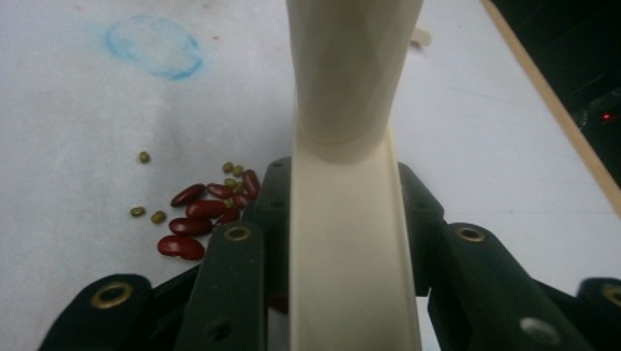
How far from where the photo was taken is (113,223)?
0.399 ft

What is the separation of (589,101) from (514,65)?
1356 mm

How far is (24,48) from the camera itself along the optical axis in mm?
143

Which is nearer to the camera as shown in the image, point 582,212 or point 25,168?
point 25,168

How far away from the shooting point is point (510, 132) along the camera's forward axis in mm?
287

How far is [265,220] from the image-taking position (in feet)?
0.266

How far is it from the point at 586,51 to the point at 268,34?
1369 mm

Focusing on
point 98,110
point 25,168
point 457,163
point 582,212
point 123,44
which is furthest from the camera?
point 582,212

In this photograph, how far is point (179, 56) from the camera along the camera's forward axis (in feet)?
0.577

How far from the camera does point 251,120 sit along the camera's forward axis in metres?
0.174

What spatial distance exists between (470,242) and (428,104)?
0.680 ft

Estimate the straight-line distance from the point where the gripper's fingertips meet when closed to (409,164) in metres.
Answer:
0.112

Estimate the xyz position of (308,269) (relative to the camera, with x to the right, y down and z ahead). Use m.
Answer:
(0.000, 0.021, 0.072)

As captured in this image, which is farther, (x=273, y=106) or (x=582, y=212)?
(x=582, y=212)

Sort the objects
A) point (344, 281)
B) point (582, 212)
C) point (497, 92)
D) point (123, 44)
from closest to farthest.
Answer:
1. point (344, 281)
2. point (123, 44)
3. point (582, 212)
4. point (497, 92)

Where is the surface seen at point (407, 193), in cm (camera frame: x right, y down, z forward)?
(2.7, 0.5, 8.9)

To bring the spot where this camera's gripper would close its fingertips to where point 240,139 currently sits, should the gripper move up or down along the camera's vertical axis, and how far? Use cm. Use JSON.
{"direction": "up", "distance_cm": 2.5}

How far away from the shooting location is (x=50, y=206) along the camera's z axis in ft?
0.381

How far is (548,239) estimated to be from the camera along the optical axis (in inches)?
9.06

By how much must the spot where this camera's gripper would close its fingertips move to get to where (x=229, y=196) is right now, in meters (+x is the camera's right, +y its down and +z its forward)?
(-0.045, 0.003, 0.031)

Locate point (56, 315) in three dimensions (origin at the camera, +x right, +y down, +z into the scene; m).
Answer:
(-0.082, 0.045, 0.102)

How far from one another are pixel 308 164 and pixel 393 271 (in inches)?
1.41

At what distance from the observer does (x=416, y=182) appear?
9.3 cm

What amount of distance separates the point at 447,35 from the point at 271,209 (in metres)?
0.338

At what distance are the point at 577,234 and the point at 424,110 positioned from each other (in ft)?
0.514

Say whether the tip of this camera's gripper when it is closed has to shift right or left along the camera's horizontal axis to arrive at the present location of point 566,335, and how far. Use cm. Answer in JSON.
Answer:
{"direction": "right", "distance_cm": 2.9}
